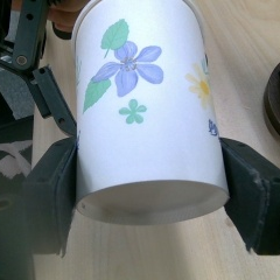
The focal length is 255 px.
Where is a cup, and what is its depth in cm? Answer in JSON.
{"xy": [146, 117], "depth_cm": 7.4}
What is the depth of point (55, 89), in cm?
12.6
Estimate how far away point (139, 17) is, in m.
0.084
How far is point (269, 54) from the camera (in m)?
0.224
